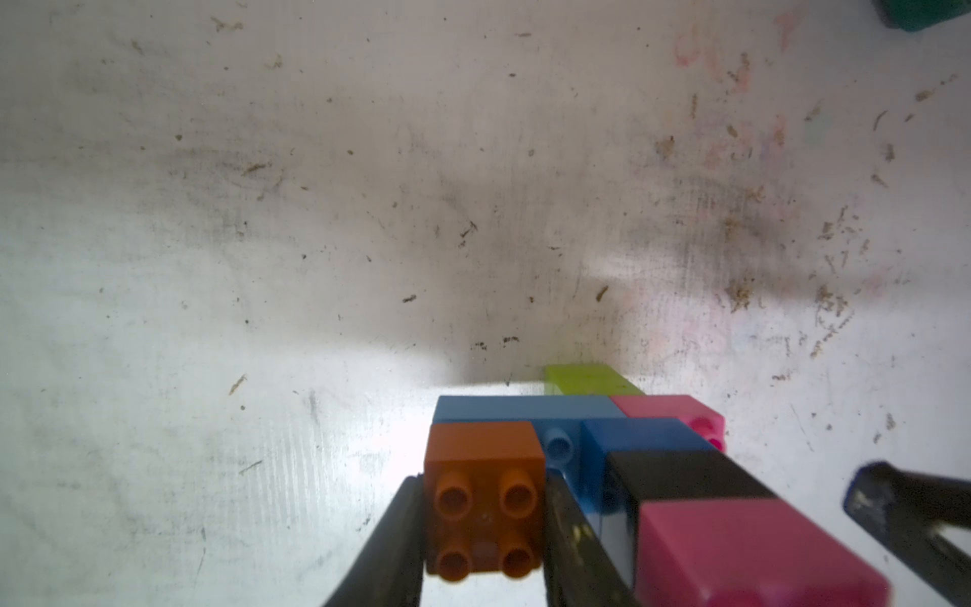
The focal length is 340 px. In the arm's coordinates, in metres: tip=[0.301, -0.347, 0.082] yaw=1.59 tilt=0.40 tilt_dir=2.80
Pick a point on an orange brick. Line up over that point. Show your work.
Orange brick: pixel (483, 458)
Where the gripper would land: (483, 494)
Error right in the picture ~ -0.002 m
Error up in the picture ~ 0.014 m
Picture right, in the arm's axes = (cos(yaw), sin(yaw)) = (cos(1.59), sin(1.59)) = (-0.019, 1.000)
Picture up, in the arm's axes = (-sin(yaw), cos(yaw)) = (-1.000, -0.019)
Move = error right * picture right + error up * picture up = -0.002 * (-0.019, 1.000) + 0.014 * (-1.000, -0.019) = (-0.014, -0.002) m
New position = tip + move = (0.301, -0.347) + (-0.014, -0.002) = (0.287, -0.349) m
Length of the move = sqrt((-0.014)**2 + (-0.002)**2) = 0.014 m
Lined up already (within 0.02 m)? 0.014 < 0.02, so yes
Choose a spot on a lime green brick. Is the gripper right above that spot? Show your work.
Lime green brick: pixel (574, 380)
Where the gripper would land: (483, 494)
Error right in the picture ~ 0.049 m
Error up in the picture ~ 0.012 m
Picture right, in the arm's axes = (cos(yaw), sin(yaw)) = (cos(1.59), sin(1.59)) = (-0.019, 1.000)
Picture up, in the arm's axes = (-sin(yaw), cos(yaw)) = (-1.000, -0.019)
Move = error right * picture right + error up * picture up = 0.049 * (-0.019, 1.000) + 0.012 * (-1.000, -0.019) = (-0.013, 0.049) m
New position = tip + move = (0.301, -0.347) + (-0.013, 0.049) = (0.288, -0.298) m
Length of the move = sqrt((-0.013)**2 + 0.049**2) = 0.051 m
Lined up (within 0.02 m)? 0.051 >= 0.02, so no
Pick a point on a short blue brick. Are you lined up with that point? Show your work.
Short blue brick: pixel (561, 424)
Where the gripper would land: (483, 494)
Error right in the picture ~ 0.029 m
Error up in the picture ~ 0.009 m
Picture right, in the arm's axes = (cos(yaw), sin(yaw)) = (cos(1.59), sin(1.59)) = (-0.019, 1.000)
Picture up, in the arm's axes = (-sin(yaw), cos(yaw)) = (-1.000, -0.019)
Move = error right * picture right + error up * picture up = 0.029 * (-0.019, 1.000) + 0.009 * (-1.000, -0.019) = (-0.010, 0.029) m
New position = tip + move = (0.301, -0.347) + (-0.010, 0.029) = (0.291, -0.318) m
Length of the move = sqrt((-0.010)**2 + 0.029**2) = 0.031 m
Lined up (within 0.02 m)? 0.031 >= 0.02, so no
